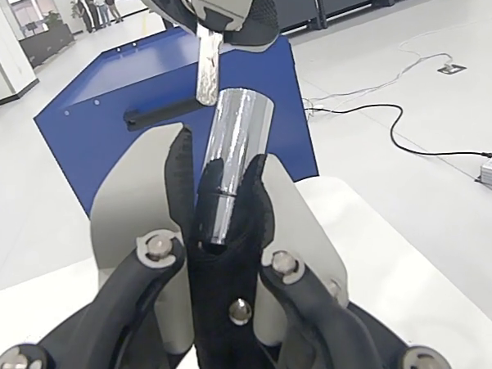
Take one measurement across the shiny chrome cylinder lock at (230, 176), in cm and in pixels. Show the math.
Actual size ~ 5.0 cm
Opposite edges: (216, 243), (249, 89)
Size in pixels = sqrt((249 - 216)**2 + (243 - 89)**2) = 157 px
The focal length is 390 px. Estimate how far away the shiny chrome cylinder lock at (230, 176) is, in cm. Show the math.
Distance from the camera = focal length * actual size / size in pixels = 390 * 5.0 / 157 = 12.4 cm
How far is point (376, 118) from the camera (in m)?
2.098
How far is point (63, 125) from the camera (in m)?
0.601
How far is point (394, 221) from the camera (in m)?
1.388
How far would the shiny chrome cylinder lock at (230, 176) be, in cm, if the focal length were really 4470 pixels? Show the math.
Distance from the camera = focal length * actual size / size in pixels = 4470 * 5.0 / 157 = 142.4 cm
